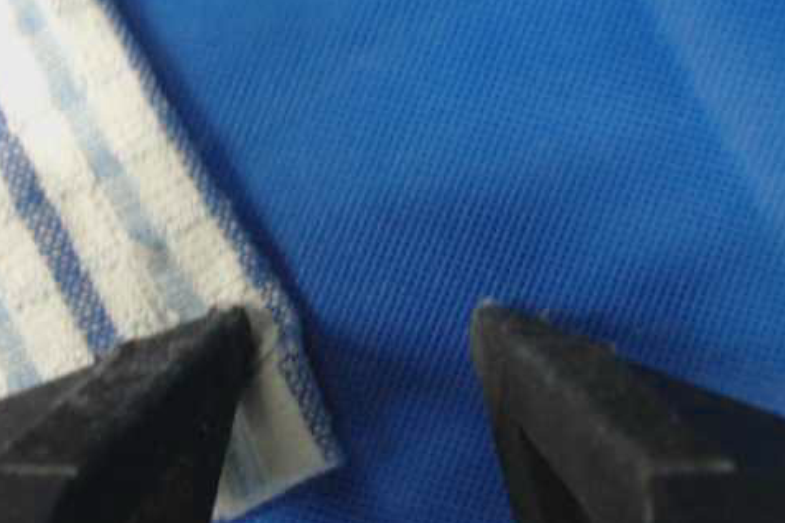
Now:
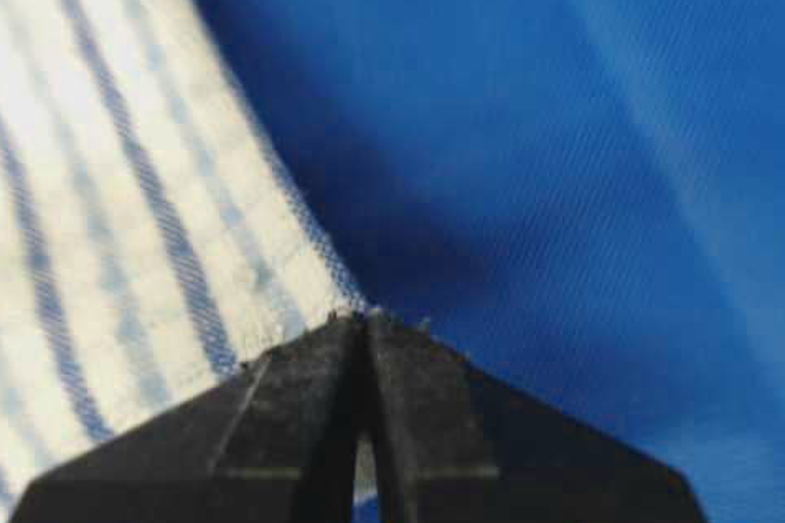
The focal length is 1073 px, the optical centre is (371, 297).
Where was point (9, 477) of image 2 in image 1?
out of view
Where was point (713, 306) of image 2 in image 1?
[748, 209]
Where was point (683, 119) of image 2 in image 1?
out of view
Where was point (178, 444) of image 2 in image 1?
on the gripper
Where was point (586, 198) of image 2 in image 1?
[580, 71]
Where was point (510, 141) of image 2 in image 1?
out of view
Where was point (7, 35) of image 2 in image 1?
out of view
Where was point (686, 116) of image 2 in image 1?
out of view
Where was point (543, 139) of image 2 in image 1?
out of view
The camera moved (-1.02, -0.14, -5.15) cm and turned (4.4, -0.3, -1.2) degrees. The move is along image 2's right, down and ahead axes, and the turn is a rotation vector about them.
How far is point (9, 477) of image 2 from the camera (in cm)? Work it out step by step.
Same point in image 1: out of view, so can't triangulate
Estimated depth: about 20.0 cm
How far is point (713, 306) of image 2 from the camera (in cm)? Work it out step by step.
Same point in image 1: (748, 209)
Lens distortion: small
Without the rotation = (748, 209) rotated by (-4.4, 0.3, 1.2) degrees = (754, 299)
Disparity in x = 754 - 713 = 41 px
Pixels from centre = 754 - 371 = 383 px
Depth = (focal length * move right - pixels from centre * move ahead) / disparity = (1073 * (-1.02) - 383 * (-5.15)) / 41 = (-1094.46 - (-1972.45)) / 41 = 877.99 / 41 = 21.4 cm
